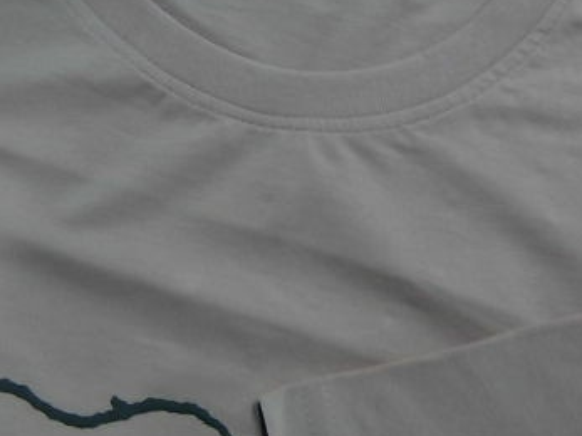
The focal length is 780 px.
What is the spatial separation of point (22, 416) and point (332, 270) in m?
0.10

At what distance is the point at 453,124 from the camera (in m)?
0.23

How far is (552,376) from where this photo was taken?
214 mm

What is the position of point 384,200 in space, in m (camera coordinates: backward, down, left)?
(-0.229, -0.005, -0.028)

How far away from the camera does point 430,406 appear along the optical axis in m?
0.21

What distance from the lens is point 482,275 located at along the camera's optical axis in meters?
0.22

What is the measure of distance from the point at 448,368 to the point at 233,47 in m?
0.12

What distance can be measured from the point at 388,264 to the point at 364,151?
0.04 m

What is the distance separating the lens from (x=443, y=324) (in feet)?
0.72

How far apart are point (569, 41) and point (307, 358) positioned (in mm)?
127

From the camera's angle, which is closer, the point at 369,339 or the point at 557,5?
the point at 369,339

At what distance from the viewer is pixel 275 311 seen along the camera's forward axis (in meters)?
0.22

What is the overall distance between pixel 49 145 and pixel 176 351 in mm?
75

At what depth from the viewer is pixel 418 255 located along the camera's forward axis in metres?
0.23

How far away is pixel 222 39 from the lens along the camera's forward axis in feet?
0.80

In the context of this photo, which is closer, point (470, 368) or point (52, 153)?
point (470, 368)

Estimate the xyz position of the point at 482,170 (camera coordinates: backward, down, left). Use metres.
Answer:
(-0.230, -0.014, -0.057)

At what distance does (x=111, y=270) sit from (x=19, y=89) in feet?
0.22

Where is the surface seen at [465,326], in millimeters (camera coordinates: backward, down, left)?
(-219, 31, -49)

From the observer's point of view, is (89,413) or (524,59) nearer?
(89,413)

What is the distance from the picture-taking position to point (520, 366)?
0.21 meters
